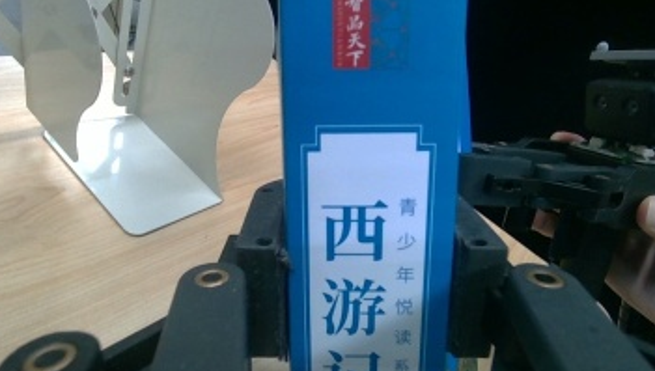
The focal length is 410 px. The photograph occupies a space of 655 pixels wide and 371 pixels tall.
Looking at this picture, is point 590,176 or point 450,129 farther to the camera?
point 590,176

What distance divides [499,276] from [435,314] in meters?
0.014

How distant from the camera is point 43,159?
301mm

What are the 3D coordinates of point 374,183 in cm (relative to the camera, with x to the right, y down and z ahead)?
(0.8, 0.0, 7.3)

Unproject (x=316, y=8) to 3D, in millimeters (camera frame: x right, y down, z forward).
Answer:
(-2, -28, 65)

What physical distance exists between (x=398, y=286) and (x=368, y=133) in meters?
0.030

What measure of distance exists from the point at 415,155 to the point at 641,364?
0.042m

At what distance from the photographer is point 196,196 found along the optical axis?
335 millimetres

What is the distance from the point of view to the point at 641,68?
22.1 cm

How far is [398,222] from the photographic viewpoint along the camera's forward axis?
7.5 cm

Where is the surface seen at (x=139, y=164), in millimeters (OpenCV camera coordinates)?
(-159, -17, 335)

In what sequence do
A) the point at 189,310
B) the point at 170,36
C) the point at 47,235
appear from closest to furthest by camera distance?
1. the point at 189,310
2. the point at 47,235
3. the point at 170,36

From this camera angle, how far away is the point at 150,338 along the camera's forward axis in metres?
0.067

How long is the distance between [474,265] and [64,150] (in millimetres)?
308

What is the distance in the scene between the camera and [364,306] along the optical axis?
0.079 meters

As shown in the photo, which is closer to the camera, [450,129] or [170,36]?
[450,129]

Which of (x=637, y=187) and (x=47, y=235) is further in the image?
(x=47, y=235)

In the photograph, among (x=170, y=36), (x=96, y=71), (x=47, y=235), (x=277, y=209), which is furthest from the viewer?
(x=170, y=36)

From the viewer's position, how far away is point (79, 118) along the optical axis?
0.261m

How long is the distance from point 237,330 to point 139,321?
0.710ft

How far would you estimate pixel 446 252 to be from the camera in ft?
0.252

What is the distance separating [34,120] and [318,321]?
0.356 metres

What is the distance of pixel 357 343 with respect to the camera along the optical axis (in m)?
0.080
